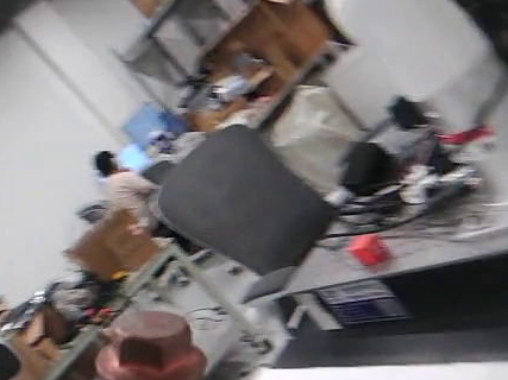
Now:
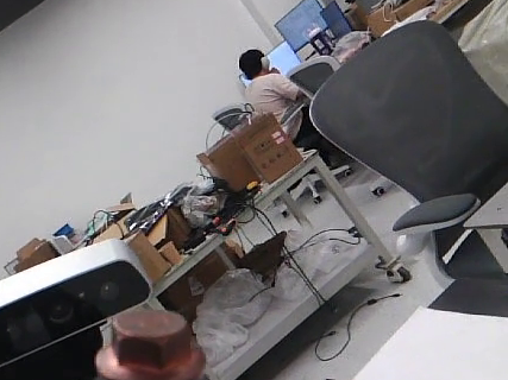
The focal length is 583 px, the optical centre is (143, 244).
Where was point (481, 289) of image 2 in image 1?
[307, 345]
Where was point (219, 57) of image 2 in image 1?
[75, 160]
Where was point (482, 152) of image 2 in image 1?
[304, 228]
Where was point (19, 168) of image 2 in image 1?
out of view
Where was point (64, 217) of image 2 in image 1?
out of view
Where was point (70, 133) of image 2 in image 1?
out of view
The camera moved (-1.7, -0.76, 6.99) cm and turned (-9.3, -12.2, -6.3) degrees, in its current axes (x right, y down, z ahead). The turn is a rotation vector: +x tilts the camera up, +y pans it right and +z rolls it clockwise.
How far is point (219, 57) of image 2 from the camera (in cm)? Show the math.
Match in image 1: (75, 160)
Lens distortion: small
Corrected for the turn = (75, 160) rotated by (9.3, 12.2, 6.3) degrees = (215, 60)
Disparity in x = 215 − 219 = -4 px, too small to triangulate
Estimated depth ≈ 379.9 cm
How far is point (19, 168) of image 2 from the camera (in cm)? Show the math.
Match in image 1: out of view, so can't triangulate
Estimated depth ≈ 347.2 cm
